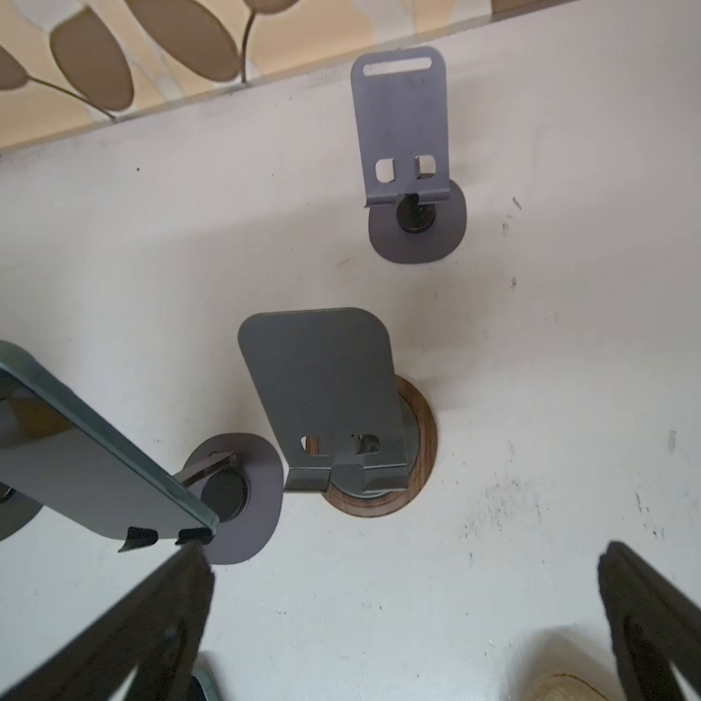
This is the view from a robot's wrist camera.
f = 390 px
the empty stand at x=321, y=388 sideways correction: 37 mm to the left.
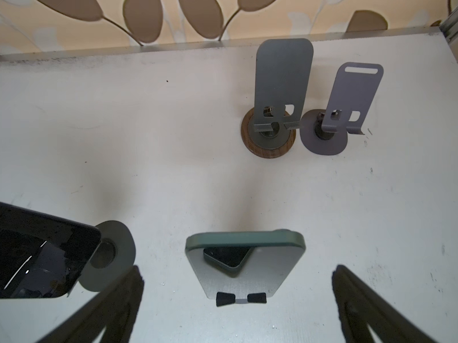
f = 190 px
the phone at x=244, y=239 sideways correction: 5 mm to the right.
